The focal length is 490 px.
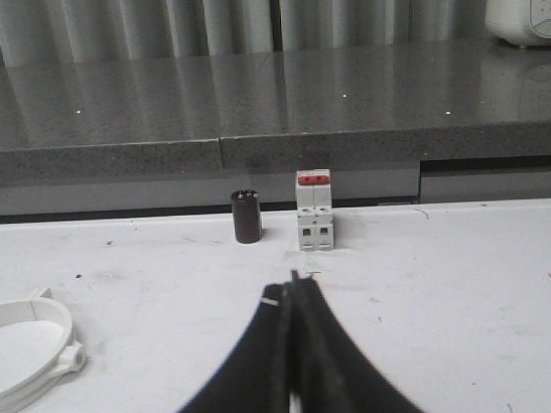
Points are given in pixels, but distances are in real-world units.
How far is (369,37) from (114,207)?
0.79 meters

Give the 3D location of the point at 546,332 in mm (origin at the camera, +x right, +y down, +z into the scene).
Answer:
(204, 95, 378)

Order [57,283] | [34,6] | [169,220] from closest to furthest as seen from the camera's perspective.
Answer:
[57,283] < [169,220] < [34,6]

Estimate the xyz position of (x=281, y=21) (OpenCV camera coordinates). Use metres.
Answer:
(0.014, -0.428, 1.134)

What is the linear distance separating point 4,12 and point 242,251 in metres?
1.00

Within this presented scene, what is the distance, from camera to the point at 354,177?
1.911ft

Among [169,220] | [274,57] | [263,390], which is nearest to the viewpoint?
[263,390]

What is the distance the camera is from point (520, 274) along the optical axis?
0.45m

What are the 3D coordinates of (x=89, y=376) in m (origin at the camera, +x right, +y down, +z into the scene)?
(-0.138, 0.126, 0.381)

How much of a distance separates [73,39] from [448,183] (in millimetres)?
971

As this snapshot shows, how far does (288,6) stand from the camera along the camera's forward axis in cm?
111.0

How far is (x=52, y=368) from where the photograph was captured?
374 mm

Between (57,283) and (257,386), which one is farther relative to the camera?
(57,283)

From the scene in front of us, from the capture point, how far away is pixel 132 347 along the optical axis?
15.97 inches

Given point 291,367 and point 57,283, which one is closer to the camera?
point 291,367

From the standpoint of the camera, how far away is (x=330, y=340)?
0.283 ft

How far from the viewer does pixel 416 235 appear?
523 millimetres

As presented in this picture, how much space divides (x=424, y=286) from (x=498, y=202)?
0.633 ft

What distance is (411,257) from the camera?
0.49 m

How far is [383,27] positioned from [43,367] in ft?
3.37

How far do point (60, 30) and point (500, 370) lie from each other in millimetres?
1232

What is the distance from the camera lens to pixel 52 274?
51.2 cm

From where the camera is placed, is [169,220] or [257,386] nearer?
[257,386]
